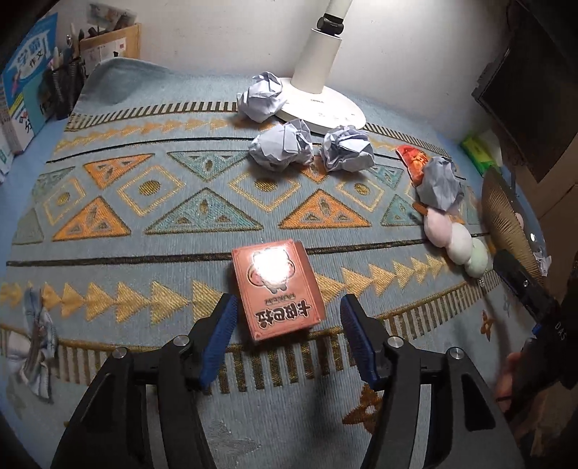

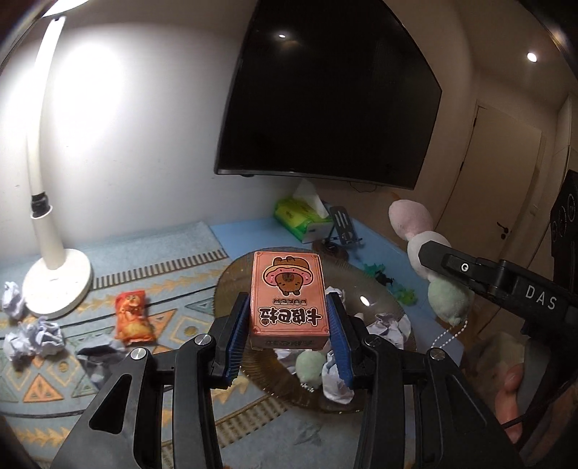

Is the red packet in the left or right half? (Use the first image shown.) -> right
